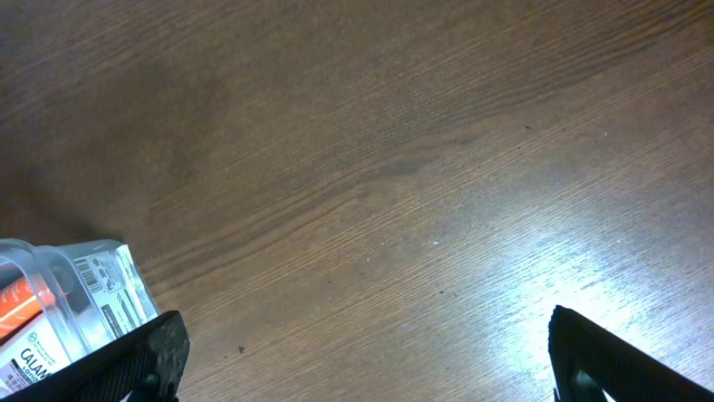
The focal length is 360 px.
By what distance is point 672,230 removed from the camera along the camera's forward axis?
0.970 feet

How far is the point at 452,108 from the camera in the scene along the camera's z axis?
0.939 ft

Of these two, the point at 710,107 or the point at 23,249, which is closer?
the point at 23,249

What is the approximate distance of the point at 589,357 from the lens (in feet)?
0.255

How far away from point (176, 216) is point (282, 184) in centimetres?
8.6

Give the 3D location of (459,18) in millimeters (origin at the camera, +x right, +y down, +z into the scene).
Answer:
(83, -143, 285)

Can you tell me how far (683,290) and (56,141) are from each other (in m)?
0.516

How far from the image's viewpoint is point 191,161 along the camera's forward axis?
279mm

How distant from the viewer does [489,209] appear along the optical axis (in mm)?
289

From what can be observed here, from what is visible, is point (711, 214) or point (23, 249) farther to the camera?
point (711, 214)

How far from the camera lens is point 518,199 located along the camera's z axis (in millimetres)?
290

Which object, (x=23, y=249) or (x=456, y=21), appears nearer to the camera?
(x=23, y=249)

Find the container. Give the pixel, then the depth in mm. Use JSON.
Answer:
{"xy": [69, 299], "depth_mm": 193}

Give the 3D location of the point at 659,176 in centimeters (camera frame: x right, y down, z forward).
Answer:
(25.1, -1.9, 29.4)

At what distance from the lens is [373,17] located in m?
0.282

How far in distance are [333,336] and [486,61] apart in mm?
250

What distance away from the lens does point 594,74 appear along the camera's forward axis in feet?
0.951
